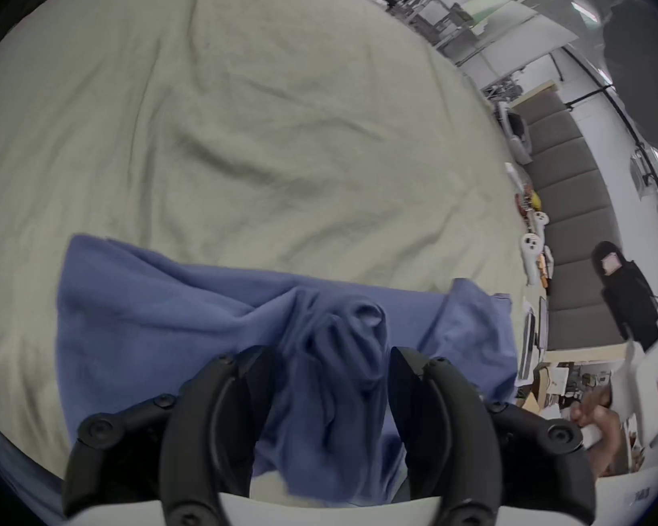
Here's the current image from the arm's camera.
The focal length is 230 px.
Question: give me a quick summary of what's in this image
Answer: A wrist-camera view of two black gripper fingers over a crumpled blue garment or cloth on a pale green sheet, with a cluttered room and someone's hand off to the right.

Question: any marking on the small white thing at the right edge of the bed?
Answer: Yes, it has dark spots that look like a simple face.

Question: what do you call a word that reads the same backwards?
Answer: It's called a palindrome.

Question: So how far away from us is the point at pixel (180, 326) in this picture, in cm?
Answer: roughly 11.2 centimetres

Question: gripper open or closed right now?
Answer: It's open, with a clear gap between the two fingers.

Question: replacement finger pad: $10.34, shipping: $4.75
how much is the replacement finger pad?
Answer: The replacement finger pad is $10.34.

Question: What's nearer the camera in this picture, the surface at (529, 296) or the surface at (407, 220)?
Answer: the surface at (407, 220)

